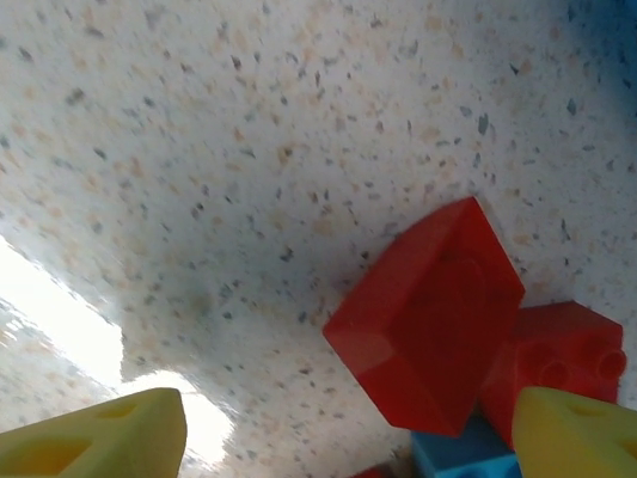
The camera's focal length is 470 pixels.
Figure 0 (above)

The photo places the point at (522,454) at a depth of 8.8 centimetres.
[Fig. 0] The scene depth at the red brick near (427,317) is 9.8 centimetres.
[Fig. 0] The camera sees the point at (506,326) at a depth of 11.2 centimetres.
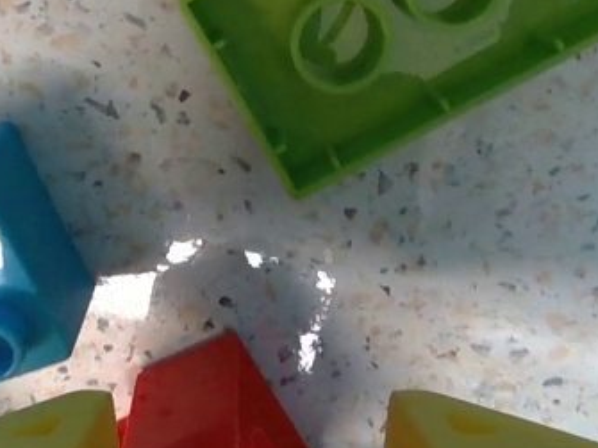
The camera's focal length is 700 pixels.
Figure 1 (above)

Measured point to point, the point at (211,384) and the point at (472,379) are 4.8 centimetres apart.
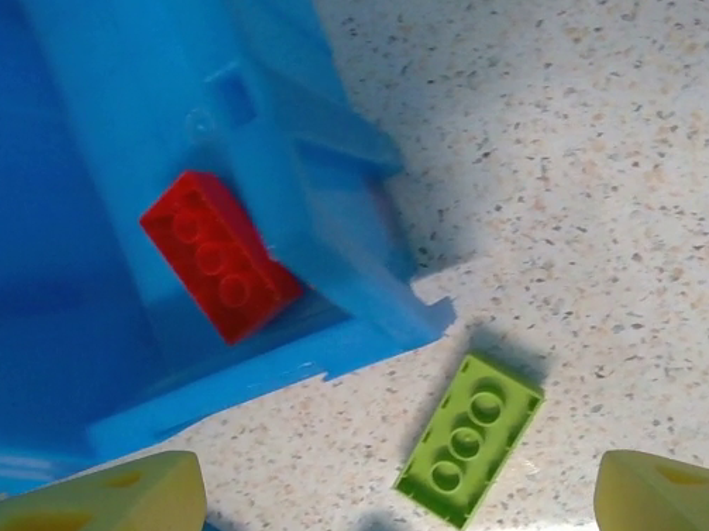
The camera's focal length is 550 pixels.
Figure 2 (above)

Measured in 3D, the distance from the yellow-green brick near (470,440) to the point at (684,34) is 16.2 centimetres.
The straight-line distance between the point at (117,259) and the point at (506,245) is 17.6 centimetres.
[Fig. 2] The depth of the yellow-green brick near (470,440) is 20.8 centimetres.
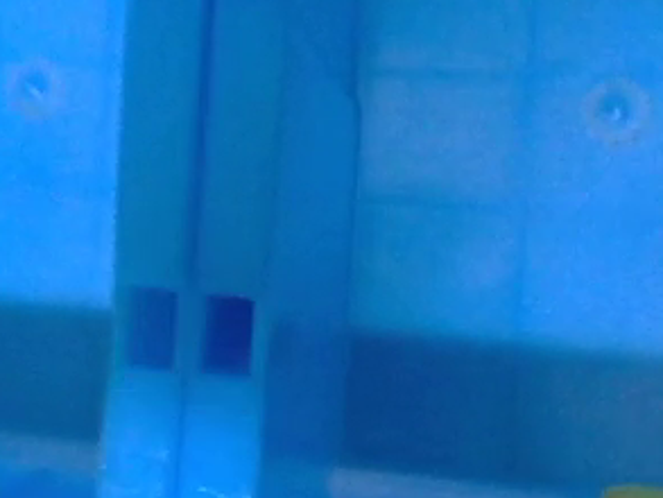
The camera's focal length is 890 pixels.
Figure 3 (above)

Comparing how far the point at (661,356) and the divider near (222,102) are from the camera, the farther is the point at (661,356).
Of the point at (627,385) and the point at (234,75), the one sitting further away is the point at (627,385).
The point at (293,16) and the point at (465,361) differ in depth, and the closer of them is the point at (293,16).
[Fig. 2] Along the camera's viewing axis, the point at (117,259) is 26.2 centimetres out.
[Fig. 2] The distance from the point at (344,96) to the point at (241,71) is 10.7 centimetres.
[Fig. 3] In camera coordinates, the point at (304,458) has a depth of 16.8 centimetres.
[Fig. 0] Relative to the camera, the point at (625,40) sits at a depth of 12.1 centimetres.
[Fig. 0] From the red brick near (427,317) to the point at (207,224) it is 5.6 centimetres.
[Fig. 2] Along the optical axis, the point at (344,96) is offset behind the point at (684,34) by 3.9 centimetres.
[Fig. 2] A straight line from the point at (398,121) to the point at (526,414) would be 12.1 centimetres long.
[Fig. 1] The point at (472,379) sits 12.9 centimetres from the camera.
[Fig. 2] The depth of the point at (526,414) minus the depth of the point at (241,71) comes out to 8.5 centimetres.
